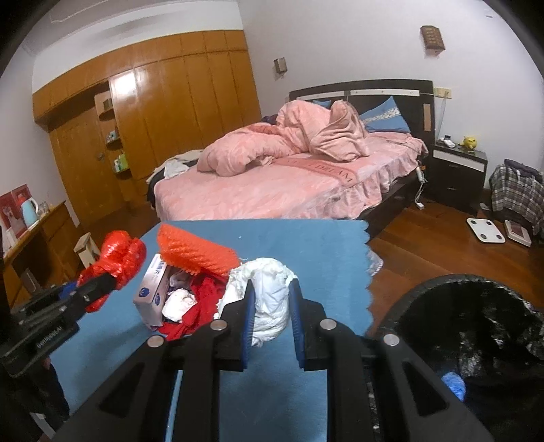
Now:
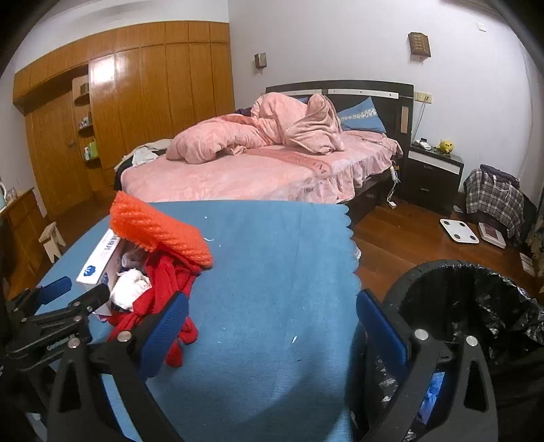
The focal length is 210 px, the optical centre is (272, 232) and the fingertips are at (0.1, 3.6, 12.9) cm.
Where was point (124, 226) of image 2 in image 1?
[173, 257]
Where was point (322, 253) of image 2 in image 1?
[340, 270]
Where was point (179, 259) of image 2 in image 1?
[219, 280]
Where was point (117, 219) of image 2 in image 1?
[166, 252]
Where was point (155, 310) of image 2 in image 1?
[202, 322]
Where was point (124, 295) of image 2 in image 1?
[174, 310]
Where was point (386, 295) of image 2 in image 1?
[389, 310]
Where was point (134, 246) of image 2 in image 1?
[180, 270]
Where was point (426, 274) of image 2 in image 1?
[430, 290]
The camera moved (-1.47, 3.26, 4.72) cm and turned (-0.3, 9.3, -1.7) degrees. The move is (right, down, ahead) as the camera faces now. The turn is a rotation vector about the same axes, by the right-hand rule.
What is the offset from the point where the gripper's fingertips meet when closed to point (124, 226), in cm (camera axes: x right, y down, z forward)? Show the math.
Match in image 1: (173, 257)
Lens distortion: too large to triangulate
Depth ~ 18.1 cm
Right of the camera ~ -15.6 cm
Down from the camera ~ -0.6 cm
From the fingertips = (right, down, depth) - fingertips = (-15.6, -0.6, 18.1) - (0.1, 3.6, 12.9) = (-15.7, -4.2, 5.2) cm
Is that point where the fingertips would close? no
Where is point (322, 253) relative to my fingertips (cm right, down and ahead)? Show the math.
Match in image 1: (340, 270)
Lens distortion: too large to triangulate
Depth ~ 28.1 cm
Right of the camera ~ 6.9 cm
Down from the camera ~ 2.8 cm
From the fingertips = (right, down, depth) - fingertips = (6.9, 2.8, 28.1) - (0.1, 3.6, 12.9) = (6.8, -0.8, 15.2) cm
Is that point where the fingertips would close? no
